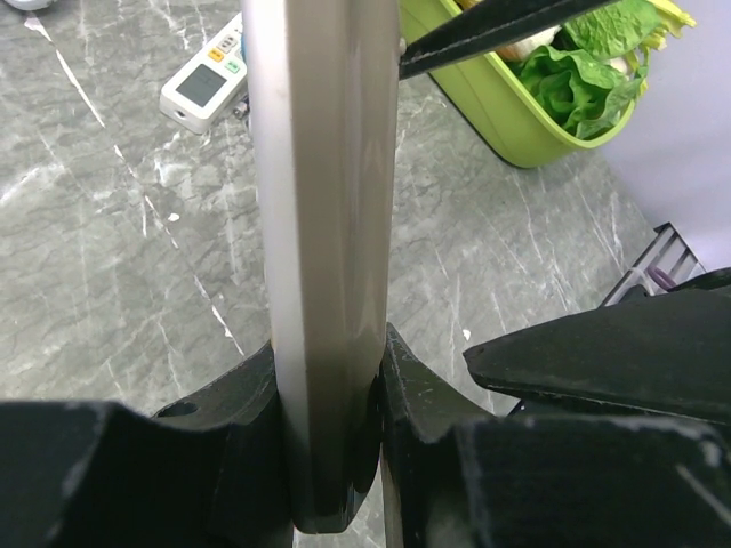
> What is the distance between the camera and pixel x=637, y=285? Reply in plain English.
From the viewpoint of this photo, pixel x=637, y=285 is 539 millimeters away.
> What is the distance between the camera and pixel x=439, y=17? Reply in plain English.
From the viewpoint of this photo, pixel x=439, y=17 is 441 millimeters away.
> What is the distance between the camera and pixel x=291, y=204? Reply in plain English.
From the viewpoint of this photo, pixel x=291, y=204 is 66 millimeters away.
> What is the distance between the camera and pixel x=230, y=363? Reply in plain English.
From the viewpoint of this photo, pixel x=230, y=363 is 274 millimeters away.
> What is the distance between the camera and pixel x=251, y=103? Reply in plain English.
From the viewpoint of this photo, pixel x=251, y=103 is 62 millimeters away.
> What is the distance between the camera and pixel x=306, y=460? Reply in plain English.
From the viewpoint of this photo, pixel x=306, y=460 is 92 millimeters away.
